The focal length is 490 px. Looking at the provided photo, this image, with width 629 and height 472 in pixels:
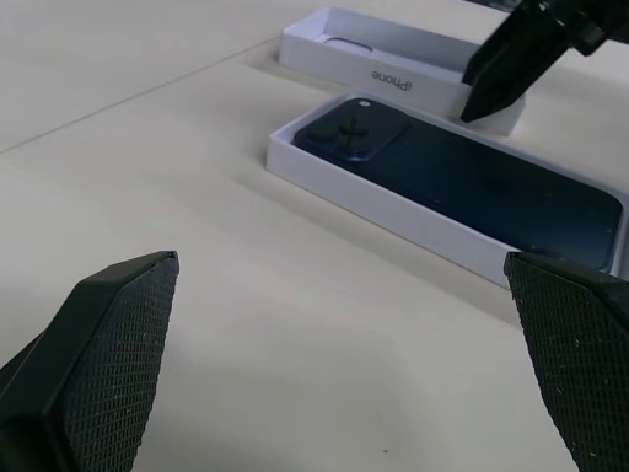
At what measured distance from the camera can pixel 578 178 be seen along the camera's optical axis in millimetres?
270

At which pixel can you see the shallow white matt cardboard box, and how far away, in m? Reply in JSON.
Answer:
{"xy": [337, 177], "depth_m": 0.234}

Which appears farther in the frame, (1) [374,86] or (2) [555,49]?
(1) [374,86]

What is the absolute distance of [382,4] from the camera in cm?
55.9

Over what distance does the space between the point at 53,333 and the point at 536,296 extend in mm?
82

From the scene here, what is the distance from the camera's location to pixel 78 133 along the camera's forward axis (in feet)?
0.86

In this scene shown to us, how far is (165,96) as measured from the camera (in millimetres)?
309

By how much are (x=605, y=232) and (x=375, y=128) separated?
122 mm

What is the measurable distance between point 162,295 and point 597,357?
75mm

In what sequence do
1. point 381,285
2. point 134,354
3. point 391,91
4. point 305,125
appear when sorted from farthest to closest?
point 391,91, point 305,125, point 381,285, point 134,354

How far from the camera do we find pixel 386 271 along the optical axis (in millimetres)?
213

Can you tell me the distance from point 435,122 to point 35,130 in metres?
0.23

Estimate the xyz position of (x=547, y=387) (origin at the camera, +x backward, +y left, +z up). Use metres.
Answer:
(-0.088, -0.042, -0.027)

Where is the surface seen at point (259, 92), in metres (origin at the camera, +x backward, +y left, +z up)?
(-0.333, 0.038, 0.099)

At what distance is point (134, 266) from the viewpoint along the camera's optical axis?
0.283 feet

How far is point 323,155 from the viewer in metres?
0.24

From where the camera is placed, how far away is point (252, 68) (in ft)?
1.19

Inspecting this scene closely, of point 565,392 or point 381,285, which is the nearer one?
point 565,392
